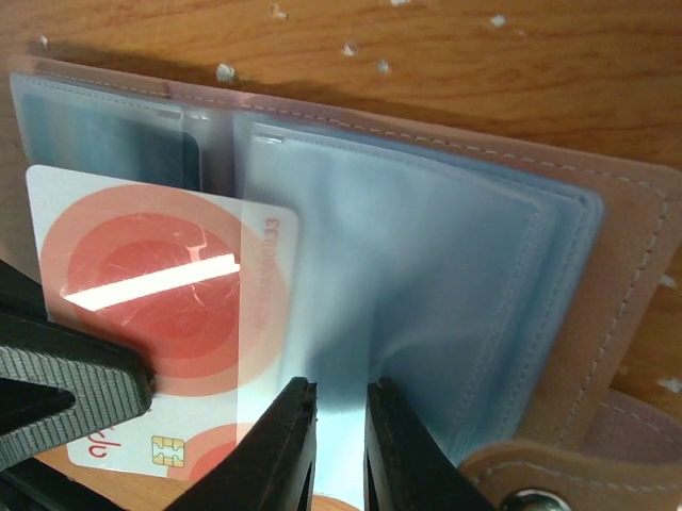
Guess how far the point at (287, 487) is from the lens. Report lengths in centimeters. That's 6.3 cm.
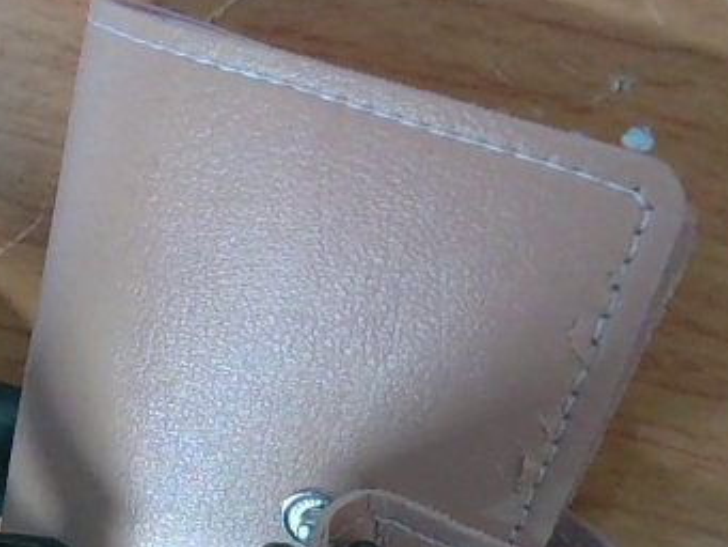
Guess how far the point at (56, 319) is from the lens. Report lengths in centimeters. That's 10.6 cm.
